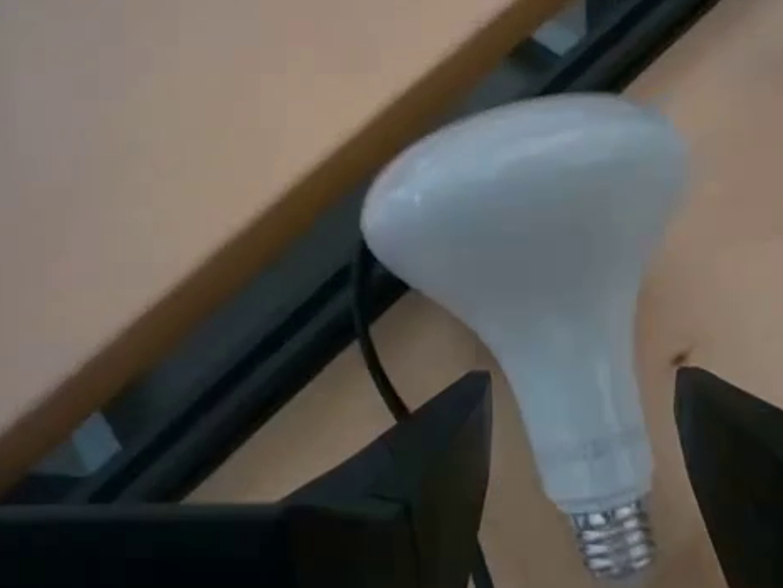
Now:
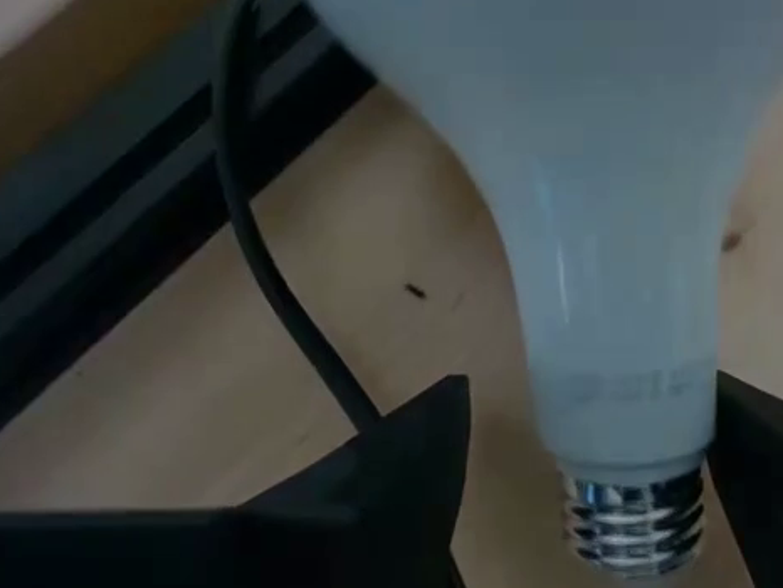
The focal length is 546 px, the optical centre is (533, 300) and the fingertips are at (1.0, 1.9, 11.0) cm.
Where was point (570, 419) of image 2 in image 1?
[559, 472]
